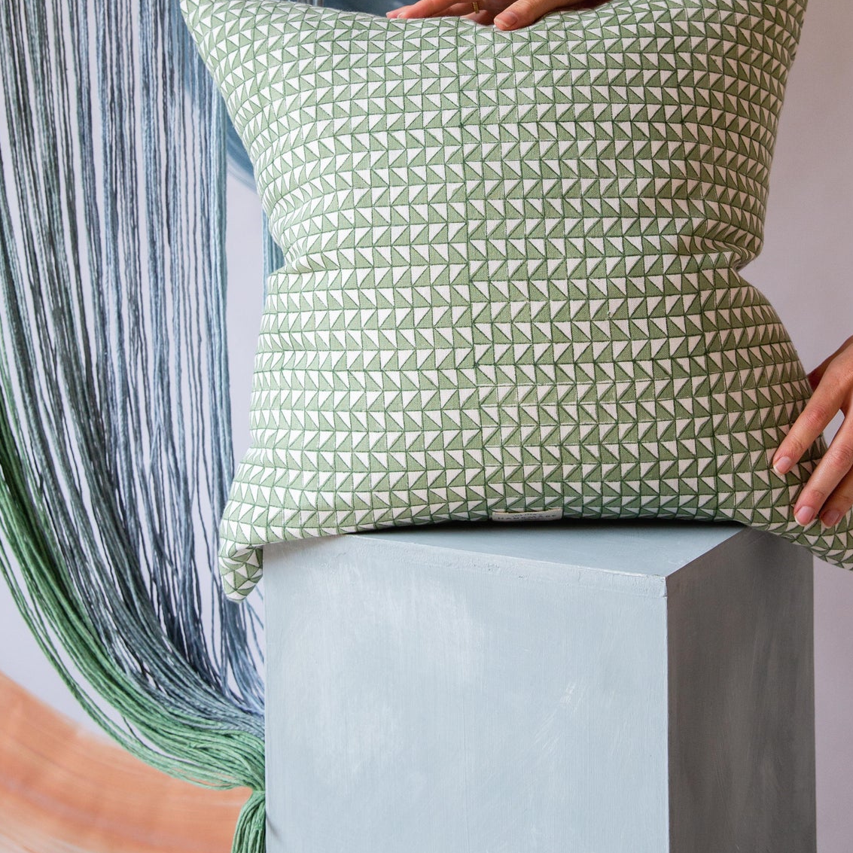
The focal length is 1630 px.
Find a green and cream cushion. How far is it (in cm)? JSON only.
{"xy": [516, 265], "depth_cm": 114.8}
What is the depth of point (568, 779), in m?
1.101
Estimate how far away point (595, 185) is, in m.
1.161
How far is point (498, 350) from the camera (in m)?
1.140
